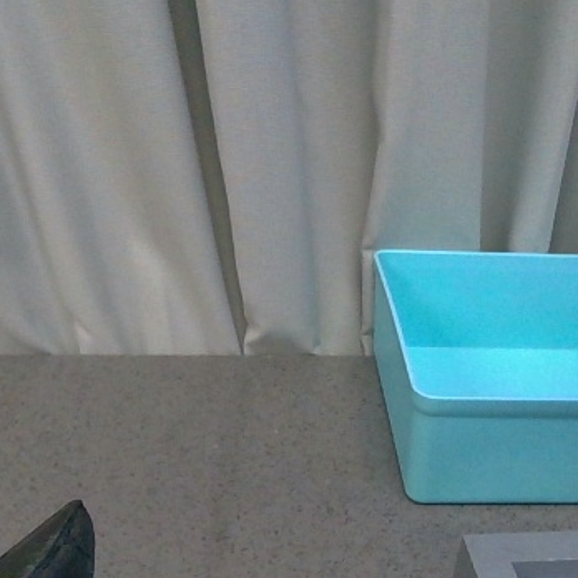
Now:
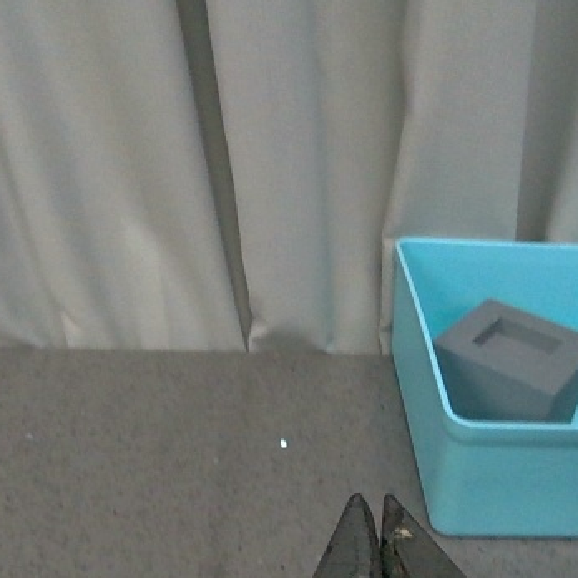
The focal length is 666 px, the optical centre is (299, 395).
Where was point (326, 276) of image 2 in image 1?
[312, 285]
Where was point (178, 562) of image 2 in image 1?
[184, 528]
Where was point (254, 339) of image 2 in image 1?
[249, 343]
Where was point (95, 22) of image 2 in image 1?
[107, 66]
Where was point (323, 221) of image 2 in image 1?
[308, 235]
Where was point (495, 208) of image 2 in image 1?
[461, 223]
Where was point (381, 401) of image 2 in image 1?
[363, 394]
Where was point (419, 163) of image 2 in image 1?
[391, 183]
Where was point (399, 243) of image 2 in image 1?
[376, 254]
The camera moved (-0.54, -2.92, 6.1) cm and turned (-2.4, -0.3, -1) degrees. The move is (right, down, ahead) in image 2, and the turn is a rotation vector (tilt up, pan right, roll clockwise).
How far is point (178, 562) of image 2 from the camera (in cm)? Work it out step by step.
In image 1: (184, 528)
Lens distortion: small
With the camera's turn undone = (184, 528) rotated by (2.4, 0.3, 1) degrees = (186, 497)
Disparity in y = 497 - 562 = -65 px
Pixels from centre = 497 - 395 = 102 px
Depth = (focal length × move down - pixels from centre × move ahead) / disparity = (666 × (-2.92) - 102 × 6.1) / (-65) = (-1944.72 - 622.2) / (-65) = -2566.92 / (-65) = 39.5 cm
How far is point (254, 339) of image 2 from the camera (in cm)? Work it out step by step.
In image 1: (249, 343)
Lens distortion: small
With the camera's turn undone = (249, 343) rotated by (2.4, 0.3, 1) degrees = (253, 314)
Disparity in y = 314 - 339 = -25 px
Pixels from centre = 314 - 395 = -81 px
Depth = (focal length × move down - pixels from centre × move ahead) / disparity = (666 × (-2.92) - (-81) × 6.1) / (-25) = (-1944.72 - (-494.1)) / (-25) = -1450.62 / (-25) = 58.0 cm
